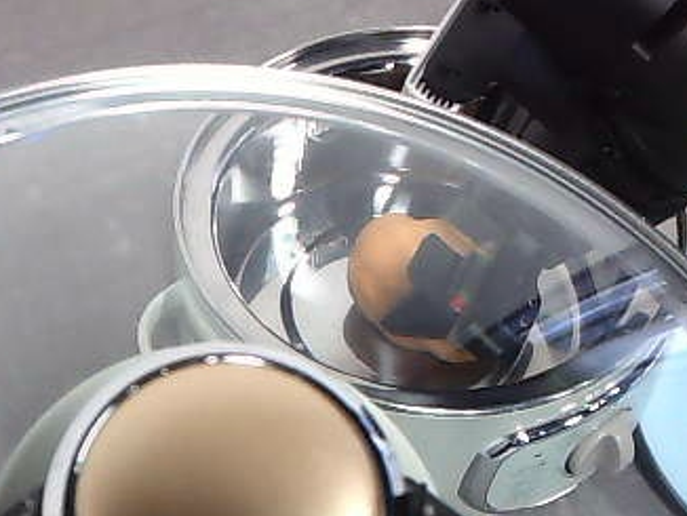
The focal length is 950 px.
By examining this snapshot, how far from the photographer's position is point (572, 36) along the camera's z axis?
1.123 ft

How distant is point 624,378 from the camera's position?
408 millimetres

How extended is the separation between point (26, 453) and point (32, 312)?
43.1 cm

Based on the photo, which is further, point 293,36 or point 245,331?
point 293,36

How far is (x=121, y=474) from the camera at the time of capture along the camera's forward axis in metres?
0.109

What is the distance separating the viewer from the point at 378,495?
0.371 ft

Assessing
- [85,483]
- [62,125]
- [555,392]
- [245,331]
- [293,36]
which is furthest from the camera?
[293,36]

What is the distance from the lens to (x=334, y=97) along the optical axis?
21.5 cm

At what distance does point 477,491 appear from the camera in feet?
1.420

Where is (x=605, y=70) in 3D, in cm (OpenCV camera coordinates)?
(8.8, -6.3, 34.4)

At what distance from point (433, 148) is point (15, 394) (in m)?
0.367

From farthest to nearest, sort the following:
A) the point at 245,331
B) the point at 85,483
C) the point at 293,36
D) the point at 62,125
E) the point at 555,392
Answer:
1. the point at 293,36
2. the point at 555,392
3. the point at 245,331
4. the point at 62,125
5. the point at 85,483

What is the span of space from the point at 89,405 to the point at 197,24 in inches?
26.42

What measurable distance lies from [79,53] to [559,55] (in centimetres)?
47.3

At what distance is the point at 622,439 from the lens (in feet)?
1.425

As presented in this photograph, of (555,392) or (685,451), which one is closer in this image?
(555,392)

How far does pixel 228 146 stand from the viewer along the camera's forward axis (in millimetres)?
364

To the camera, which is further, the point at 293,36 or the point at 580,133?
the point at 293,36

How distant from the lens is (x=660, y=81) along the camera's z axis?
1.108ft

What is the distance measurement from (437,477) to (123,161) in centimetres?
23.6

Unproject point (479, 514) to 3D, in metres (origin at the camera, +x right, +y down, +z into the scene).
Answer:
(0.063, 0.120, 0.452)

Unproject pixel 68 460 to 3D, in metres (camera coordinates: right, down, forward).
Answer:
(-0.033, 0.024, 0.111)

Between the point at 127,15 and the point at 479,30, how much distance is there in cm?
46.3
